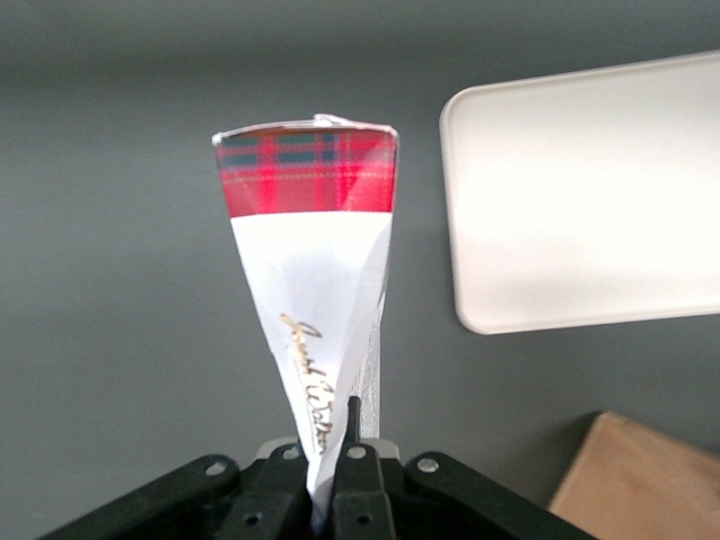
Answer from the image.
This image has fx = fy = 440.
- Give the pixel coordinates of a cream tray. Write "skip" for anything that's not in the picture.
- x=585, y=191
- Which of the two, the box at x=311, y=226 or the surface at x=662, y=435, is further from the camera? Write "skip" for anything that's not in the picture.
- the surface at x=662, y=435
